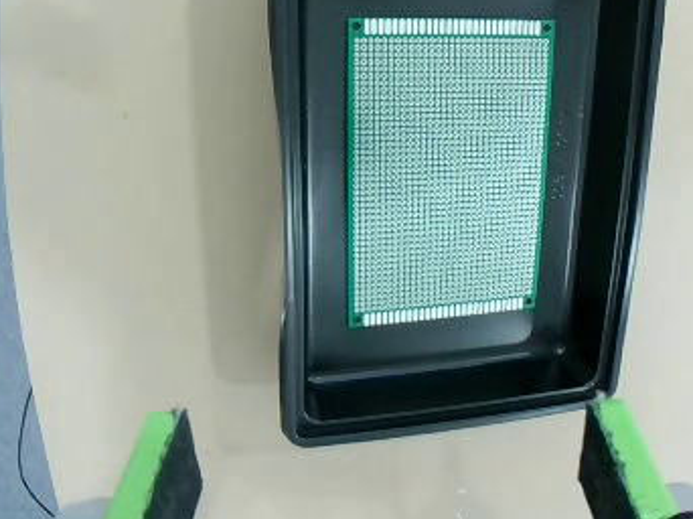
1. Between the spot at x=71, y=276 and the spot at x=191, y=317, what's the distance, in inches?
1.9 inches
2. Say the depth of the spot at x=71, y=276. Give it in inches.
10.2 inches
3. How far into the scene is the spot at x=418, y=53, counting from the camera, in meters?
0.249 meters
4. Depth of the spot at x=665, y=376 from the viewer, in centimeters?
33.5 centimeters
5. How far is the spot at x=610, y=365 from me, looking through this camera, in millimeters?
282 millimeters
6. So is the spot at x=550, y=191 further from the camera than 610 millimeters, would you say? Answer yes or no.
No
